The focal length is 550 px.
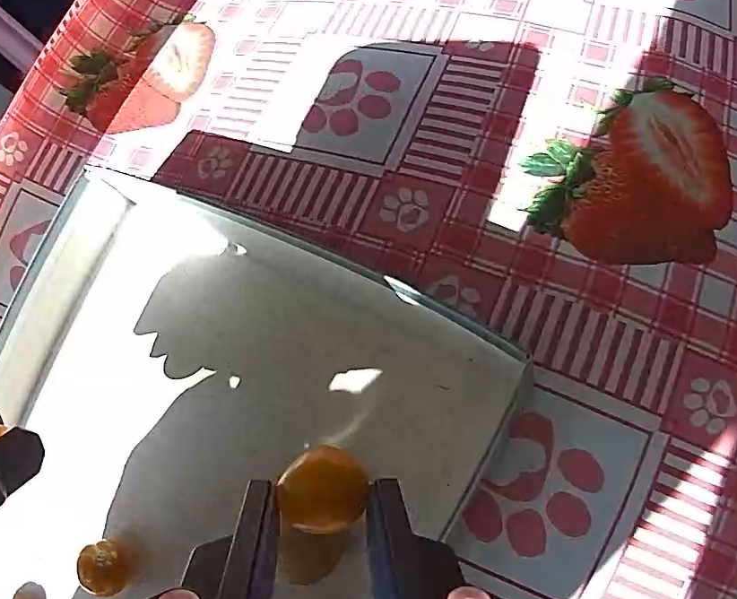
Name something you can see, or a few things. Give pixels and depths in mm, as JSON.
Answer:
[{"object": "tray", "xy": [176, 509], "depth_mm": 189}, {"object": "yellow-orange fruit", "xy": [322, 490], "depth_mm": 115}]

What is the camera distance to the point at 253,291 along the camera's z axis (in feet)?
0.68

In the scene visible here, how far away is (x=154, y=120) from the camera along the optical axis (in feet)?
0.86

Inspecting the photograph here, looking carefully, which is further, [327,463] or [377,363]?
[377,363]

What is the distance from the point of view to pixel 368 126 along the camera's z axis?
221 millimetres

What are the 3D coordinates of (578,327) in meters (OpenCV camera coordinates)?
(0.068, 0.008, 0.170)

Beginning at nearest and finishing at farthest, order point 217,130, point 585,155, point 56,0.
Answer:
point 585,155 < point 217,130 < point 56,0

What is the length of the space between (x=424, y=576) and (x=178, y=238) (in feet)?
0.61

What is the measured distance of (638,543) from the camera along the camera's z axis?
0.470ft

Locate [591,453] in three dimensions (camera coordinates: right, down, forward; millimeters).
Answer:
(70, 46, 157)

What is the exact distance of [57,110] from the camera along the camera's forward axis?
251 millimetres

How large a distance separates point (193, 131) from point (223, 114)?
0.02 metres

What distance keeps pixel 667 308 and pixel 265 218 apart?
0.512 feet

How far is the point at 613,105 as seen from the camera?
191 mm

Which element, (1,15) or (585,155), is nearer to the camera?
(585,155)

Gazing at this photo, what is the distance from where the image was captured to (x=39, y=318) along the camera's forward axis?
0.22m

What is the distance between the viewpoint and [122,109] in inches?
10.51

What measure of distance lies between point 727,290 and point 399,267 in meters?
0.12
